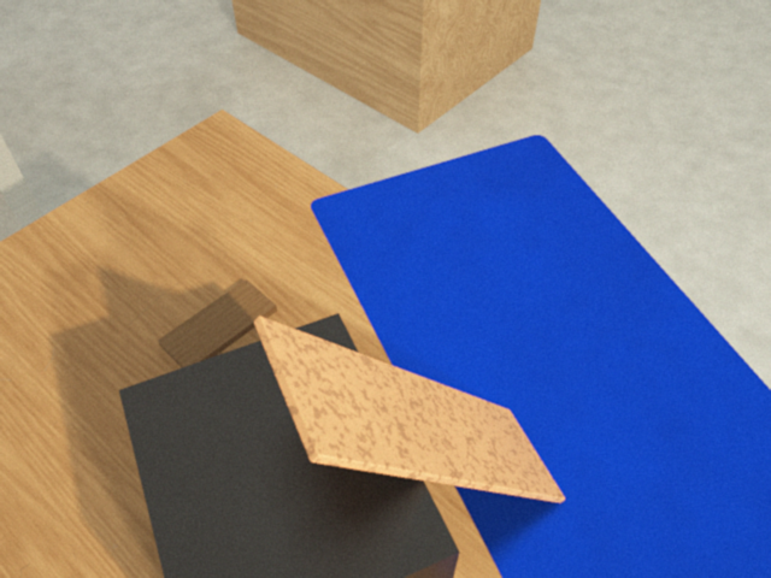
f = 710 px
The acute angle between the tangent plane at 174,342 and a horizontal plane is 0°.
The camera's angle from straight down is 39°.
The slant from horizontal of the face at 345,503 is 0°.
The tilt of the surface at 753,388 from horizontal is 0°.
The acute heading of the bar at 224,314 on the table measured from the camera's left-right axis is 45°.
